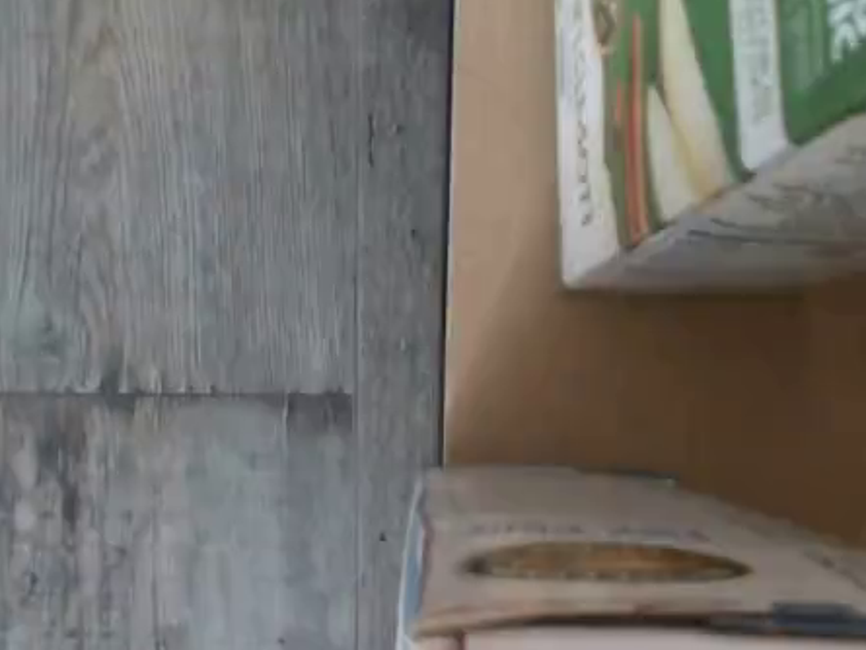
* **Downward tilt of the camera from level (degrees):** 85 deg
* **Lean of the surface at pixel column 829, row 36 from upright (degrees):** 2 deg
